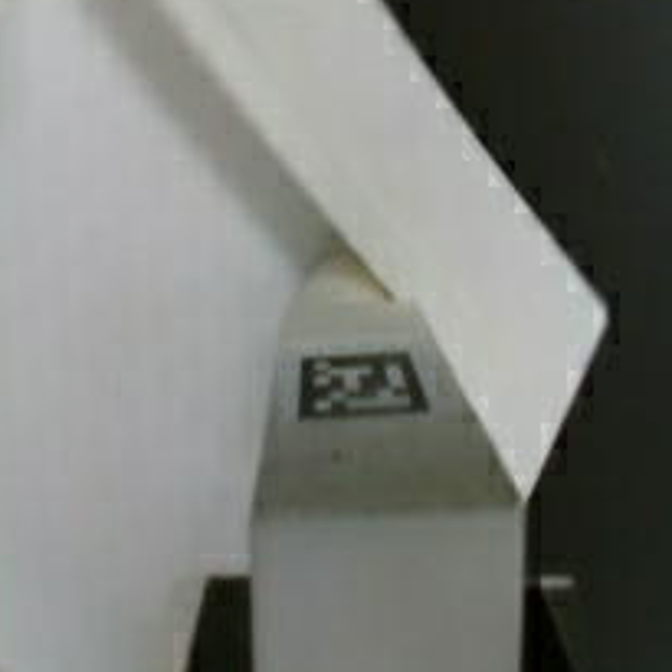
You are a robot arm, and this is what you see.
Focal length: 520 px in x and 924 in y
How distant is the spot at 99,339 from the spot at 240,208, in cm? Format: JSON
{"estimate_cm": 4.4}
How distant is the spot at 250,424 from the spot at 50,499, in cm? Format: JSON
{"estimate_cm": 5.8}
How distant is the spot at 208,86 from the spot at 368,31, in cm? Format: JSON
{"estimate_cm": 4.7}
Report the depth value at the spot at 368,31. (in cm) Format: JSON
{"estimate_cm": 10.9}
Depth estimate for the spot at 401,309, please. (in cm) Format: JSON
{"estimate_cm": 11.2}
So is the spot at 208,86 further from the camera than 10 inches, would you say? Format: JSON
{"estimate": false}
